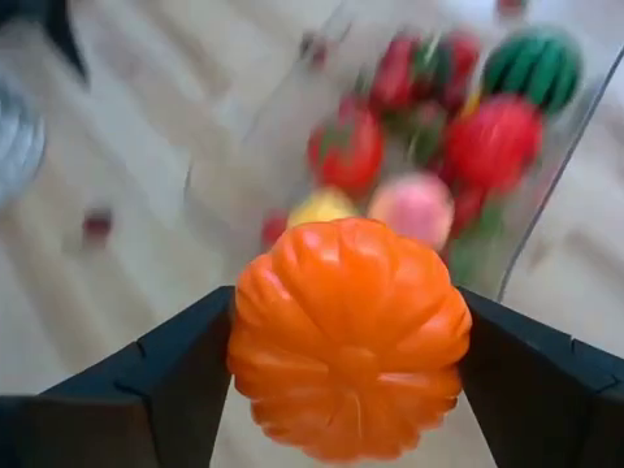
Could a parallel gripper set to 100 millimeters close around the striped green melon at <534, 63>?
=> yes
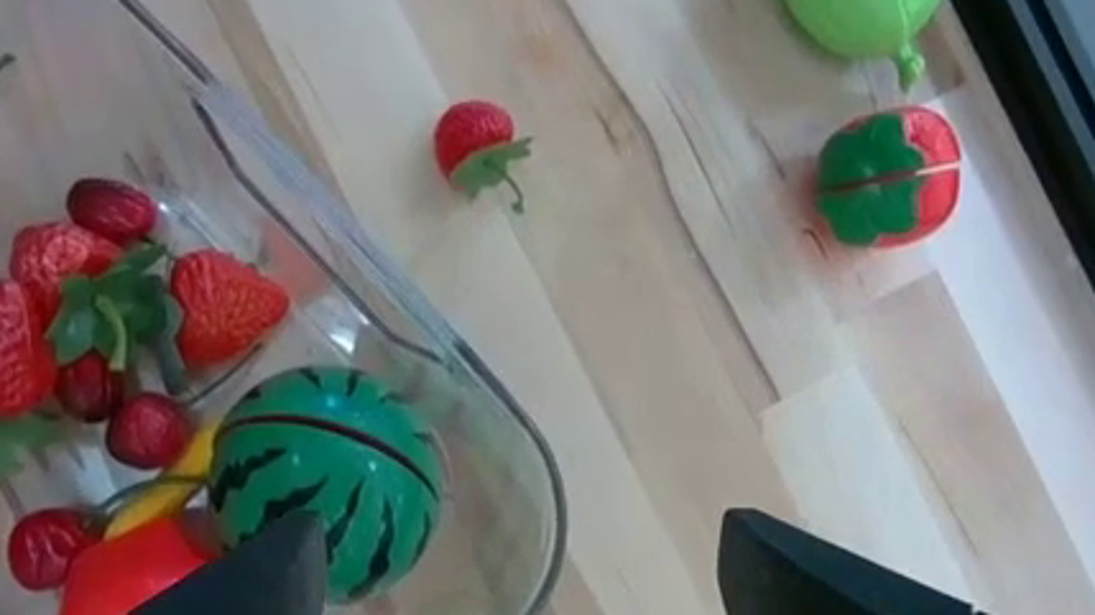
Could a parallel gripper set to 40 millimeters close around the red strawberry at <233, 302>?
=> yes
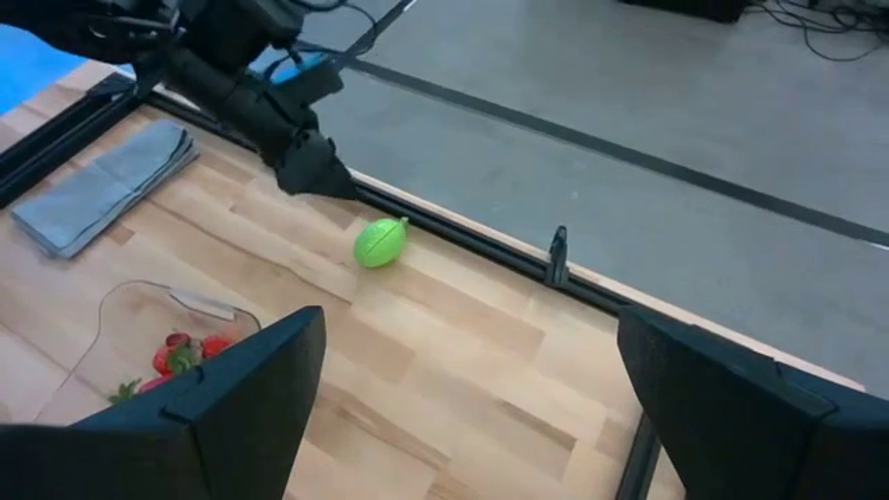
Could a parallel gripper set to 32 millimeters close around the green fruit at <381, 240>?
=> no
